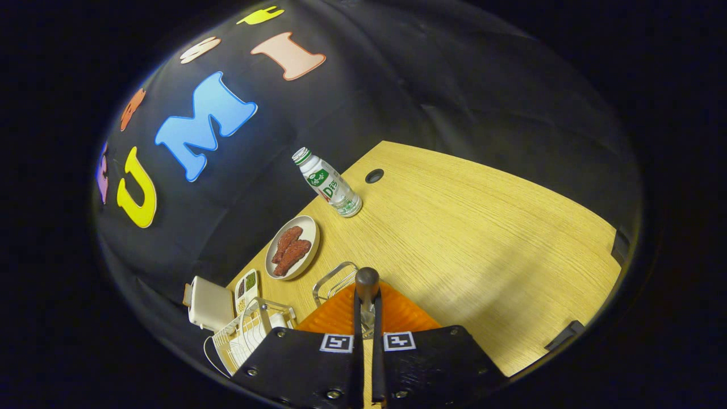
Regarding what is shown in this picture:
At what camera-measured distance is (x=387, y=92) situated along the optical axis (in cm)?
55.8

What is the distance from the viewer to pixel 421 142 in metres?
0.72

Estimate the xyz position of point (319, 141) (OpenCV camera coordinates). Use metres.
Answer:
(-0.159, -0.259, 0.546)

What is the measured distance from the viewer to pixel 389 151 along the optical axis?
1.688 feet

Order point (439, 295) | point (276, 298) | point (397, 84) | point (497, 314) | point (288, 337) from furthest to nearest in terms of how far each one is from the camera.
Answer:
point (397, 84) → point (276, 298) → point (439, 295) → point (497, 314) → point (288, 337)

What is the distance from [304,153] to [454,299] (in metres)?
0.35

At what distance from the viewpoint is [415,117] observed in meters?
0.66

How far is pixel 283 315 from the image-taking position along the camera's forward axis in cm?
29.8

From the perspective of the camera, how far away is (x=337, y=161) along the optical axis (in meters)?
0.60

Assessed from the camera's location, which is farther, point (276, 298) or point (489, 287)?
point (276, 298)

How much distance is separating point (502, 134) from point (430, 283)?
536 mm

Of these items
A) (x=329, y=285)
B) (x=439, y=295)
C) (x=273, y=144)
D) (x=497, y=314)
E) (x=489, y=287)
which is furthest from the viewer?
(x=273, y=144)

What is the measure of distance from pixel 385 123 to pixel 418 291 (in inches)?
24.94

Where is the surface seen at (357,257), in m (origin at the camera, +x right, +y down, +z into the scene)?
(-0.021, 0.094, 0.325)

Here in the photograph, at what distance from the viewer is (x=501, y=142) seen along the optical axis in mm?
443

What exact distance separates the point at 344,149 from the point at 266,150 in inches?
10.23

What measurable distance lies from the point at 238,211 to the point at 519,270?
71.4 cm

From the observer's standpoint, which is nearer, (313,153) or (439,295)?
(439,295)

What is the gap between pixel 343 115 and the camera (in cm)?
53.8

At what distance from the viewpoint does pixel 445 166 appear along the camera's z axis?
354mm

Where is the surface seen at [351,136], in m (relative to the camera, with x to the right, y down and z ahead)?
(-0.058, -0.296, 0.583)

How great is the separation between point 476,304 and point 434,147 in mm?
731

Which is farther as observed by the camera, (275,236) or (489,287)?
(275,236)
